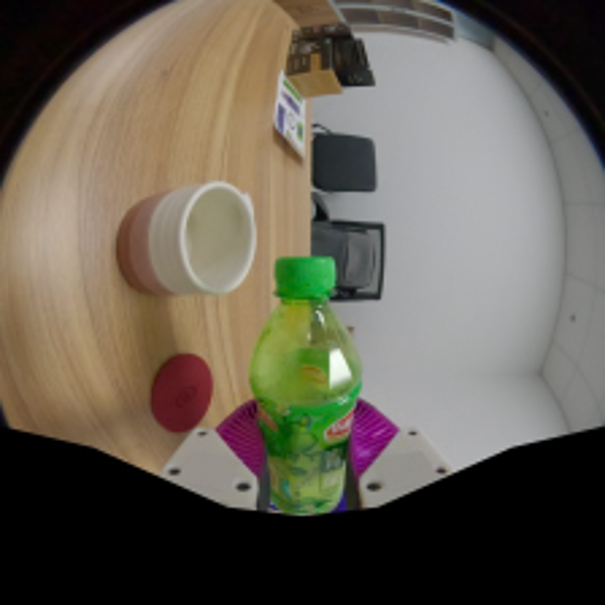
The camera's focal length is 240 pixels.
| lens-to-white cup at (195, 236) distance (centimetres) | 18.6 |
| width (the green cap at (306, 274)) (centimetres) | 1.7 |
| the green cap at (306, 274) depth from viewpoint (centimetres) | 9.5 |
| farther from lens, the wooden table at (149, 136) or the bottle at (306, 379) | wooden table |
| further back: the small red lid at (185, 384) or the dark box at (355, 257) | dark box |
